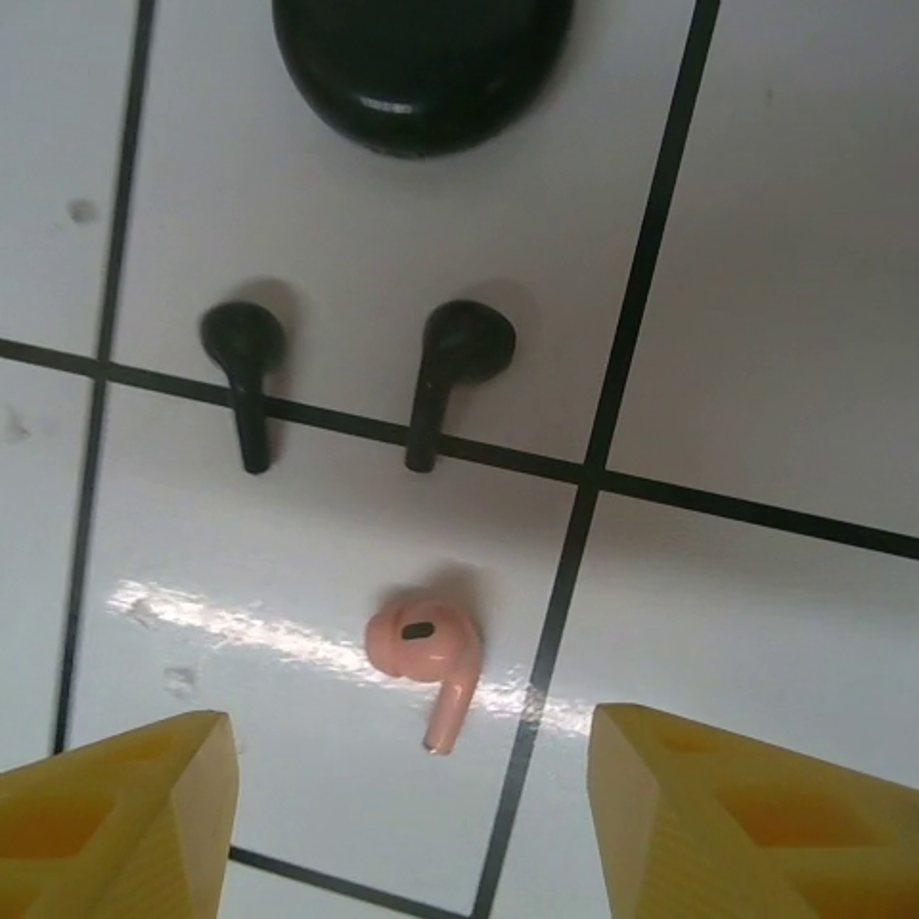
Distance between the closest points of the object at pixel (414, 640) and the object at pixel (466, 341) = 2.4 centimetres
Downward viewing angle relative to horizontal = 80°
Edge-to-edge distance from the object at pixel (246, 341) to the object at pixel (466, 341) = 2.6 centimetres
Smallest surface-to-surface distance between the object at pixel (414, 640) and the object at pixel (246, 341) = 3.5 centimetres
